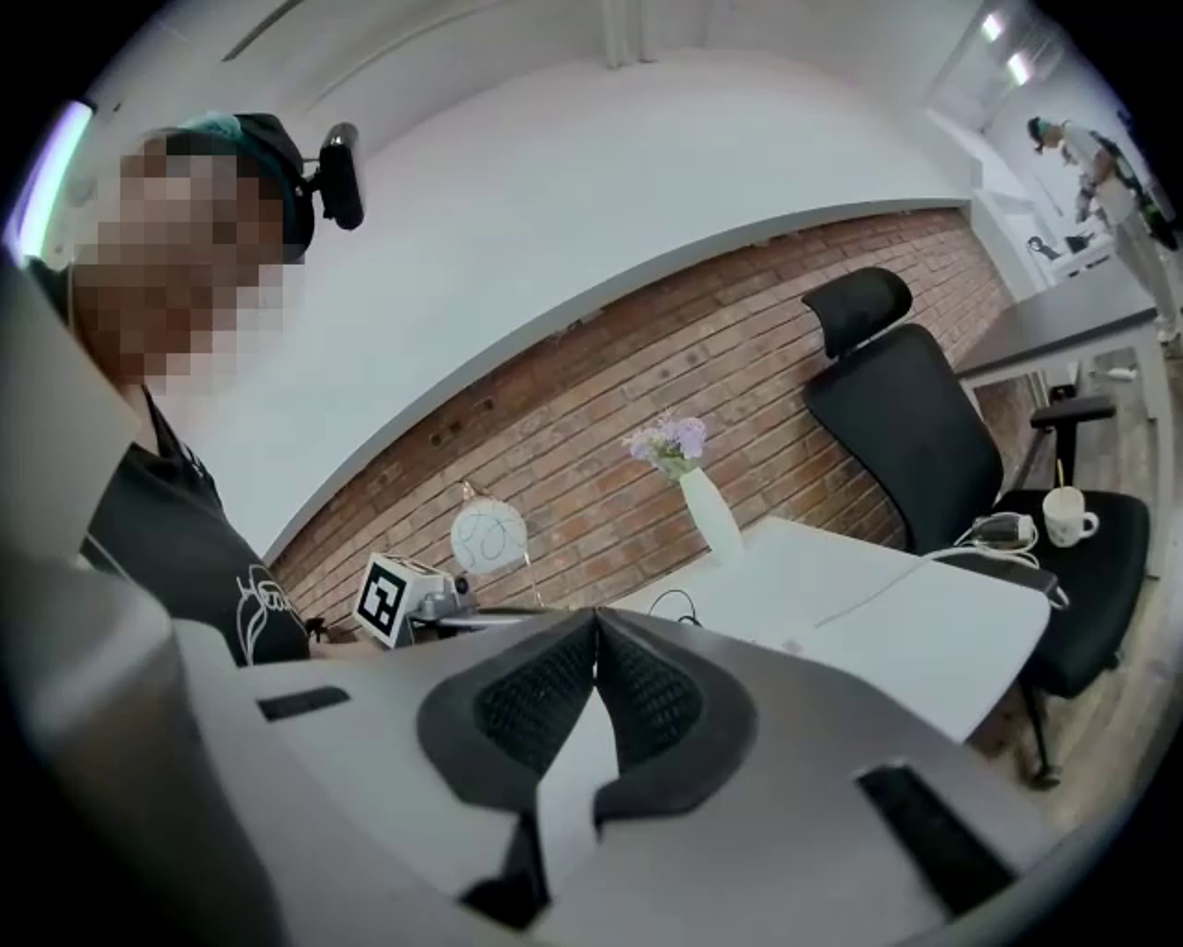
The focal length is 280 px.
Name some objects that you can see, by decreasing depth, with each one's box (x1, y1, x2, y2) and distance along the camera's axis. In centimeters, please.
1. white vase: [678, 468, 743, 564]; 52.9 cm
2. purple flower: [623, 411, 706, 479]; 52.1 cm

